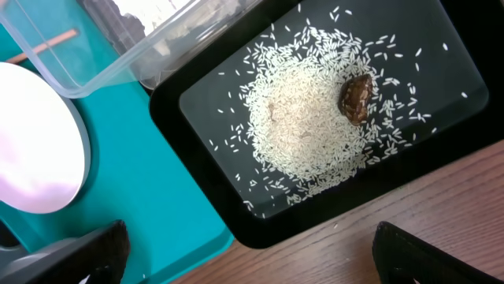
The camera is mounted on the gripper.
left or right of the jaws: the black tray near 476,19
right
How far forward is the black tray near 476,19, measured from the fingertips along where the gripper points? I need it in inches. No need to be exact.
6 in
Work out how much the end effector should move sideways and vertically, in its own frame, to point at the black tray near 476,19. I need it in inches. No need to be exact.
right by 7 in / up by 3 in
